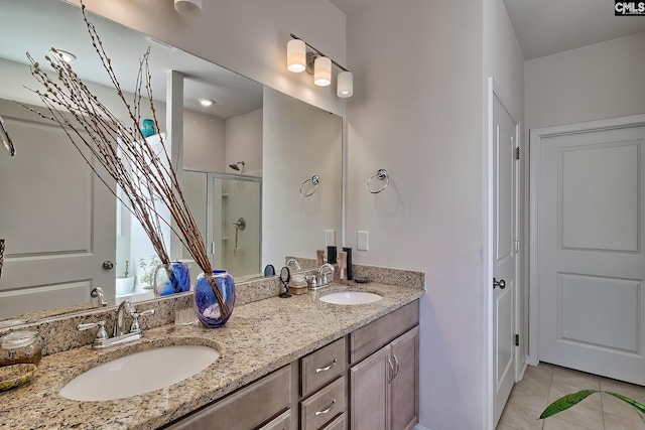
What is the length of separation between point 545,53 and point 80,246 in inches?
135

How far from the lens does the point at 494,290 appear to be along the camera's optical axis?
6.18 feet

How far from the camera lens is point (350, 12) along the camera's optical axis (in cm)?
225

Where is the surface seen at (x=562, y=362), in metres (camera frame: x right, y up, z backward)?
(1.99, -1.22, -2.79)

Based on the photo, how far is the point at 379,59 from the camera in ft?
6.94

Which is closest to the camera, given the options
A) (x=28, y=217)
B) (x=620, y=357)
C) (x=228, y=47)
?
(x=28, y=217)

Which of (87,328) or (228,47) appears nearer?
(87,328)

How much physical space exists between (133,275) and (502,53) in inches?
93.0

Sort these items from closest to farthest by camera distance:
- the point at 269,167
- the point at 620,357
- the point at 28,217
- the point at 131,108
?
1. the point at 28,217
2. the point at 131,108
3. the point at 269,167
4. the point at 620,357

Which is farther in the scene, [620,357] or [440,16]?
[620,357]

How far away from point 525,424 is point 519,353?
0.67 m

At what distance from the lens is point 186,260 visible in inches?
55.6

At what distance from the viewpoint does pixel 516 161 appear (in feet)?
8.27

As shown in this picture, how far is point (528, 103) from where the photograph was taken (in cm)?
290

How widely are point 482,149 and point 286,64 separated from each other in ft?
3.71

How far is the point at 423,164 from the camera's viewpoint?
1926mm

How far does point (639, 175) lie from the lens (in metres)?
2.48

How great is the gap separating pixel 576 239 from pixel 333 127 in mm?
2191

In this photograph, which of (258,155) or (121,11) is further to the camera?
(258,155)

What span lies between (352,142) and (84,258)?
162 cm

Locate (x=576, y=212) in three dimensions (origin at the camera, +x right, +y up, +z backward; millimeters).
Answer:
(2051, 16, -2719)

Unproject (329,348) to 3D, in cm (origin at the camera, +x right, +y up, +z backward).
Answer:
(2, -49, -123)

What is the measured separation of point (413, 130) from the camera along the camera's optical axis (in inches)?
77.3
